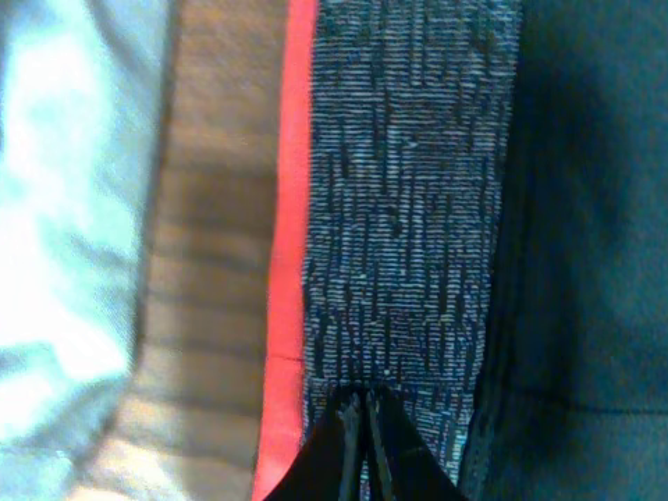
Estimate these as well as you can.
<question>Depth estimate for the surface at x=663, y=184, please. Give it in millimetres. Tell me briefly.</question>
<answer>It's about 94 mm away.</answer>
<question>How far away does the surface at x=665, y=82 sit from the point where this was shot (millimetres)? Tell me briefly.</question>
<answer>It's 94 mm away.</answer>
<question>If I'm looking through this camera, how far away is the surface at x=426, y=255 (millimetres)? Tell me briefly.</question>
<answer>Roughly 94 mm from the viewpoint.</answer>
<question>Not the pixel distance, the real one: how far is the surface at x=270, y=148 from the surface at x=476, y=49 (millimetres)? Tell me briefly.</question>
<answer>About 48 mm.</answer>
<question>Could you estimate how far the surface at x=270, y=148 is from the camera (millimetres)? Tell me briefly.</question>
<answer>About 96 mm from the camera.</answer>
